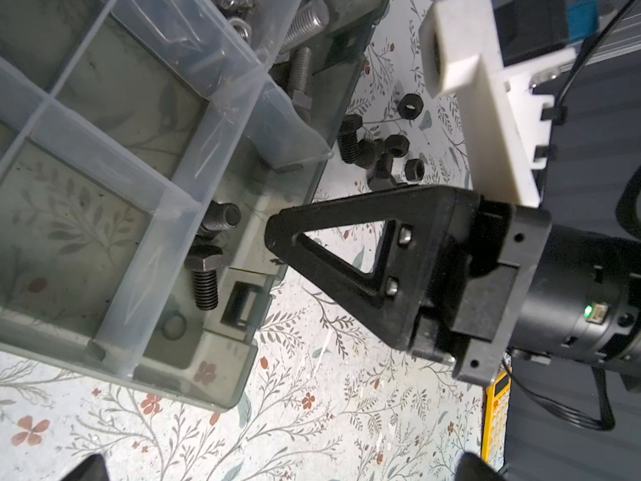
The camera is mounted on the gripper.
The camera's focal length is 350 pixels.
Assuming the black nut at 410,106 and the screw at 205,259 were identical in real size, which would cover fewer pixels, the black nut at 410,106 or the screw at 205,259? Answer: the black nut
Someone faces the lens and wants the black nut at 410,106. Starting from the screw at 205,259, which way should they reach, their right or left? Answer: left
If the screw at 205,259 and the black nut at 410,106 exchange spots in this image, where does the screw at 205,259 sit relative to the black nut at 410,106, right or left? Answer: right
